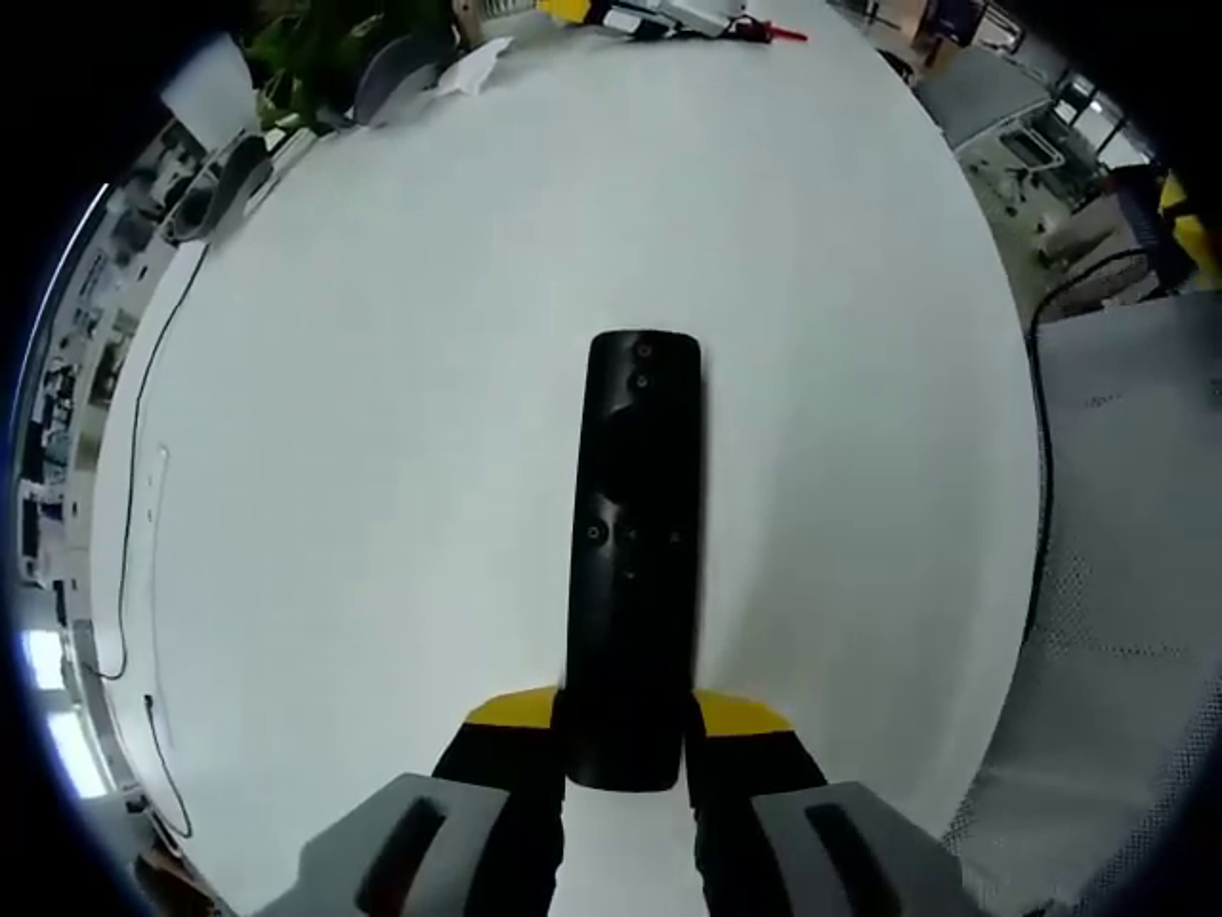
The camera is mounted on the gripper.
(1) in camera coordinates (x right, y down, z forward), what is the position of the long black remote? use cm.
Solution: (0.1, 1.2, 11.0)
